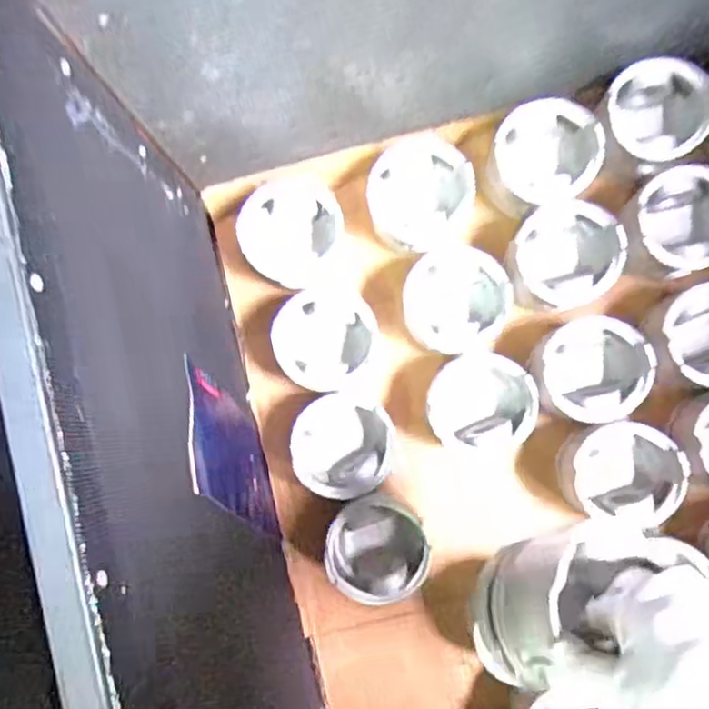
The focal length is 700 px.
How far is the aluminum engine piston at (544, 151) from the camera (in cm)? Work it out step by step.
Edge pixels: (488, 158), (604, 158)
Actual span ~ 12.5 cm
Apparent span = 604 - 488 = 116 px
Depth = focal length * actual span / apparent span = 700 * 12.5 / 116 = 75.4 cm
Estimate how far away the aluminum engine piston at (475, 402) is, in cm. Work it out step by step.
Edge pixels: (425, 402), (539, 402)
Actual span ~ 11.9 cm
Apparent span = 539 - 425 = 114 px
Depth = focal length * actual span / apparent span = 700 * 11.9 / 114 = 73.1 cm
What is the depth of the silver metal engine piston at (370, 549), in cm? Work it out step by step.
Edge pixels: (376, 493), (376, 606)
Actual span ~ 12.0 cm
Apparent span = 606 - 493 = 113 px
Depth = focal length * actual span / apparent span = 700 * 12.0 / 113 = 74.3 cm
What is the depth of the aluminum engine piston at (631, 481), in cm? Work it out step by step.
Edge pixels: (557, 474), (690, 474)
Actual span ~ 13.7 cm
Apparent span = 690 - 557 = 133 px
Depth = focal length * actual span / apparent span = 700 * 13.7 / 133 = 72.1 cm
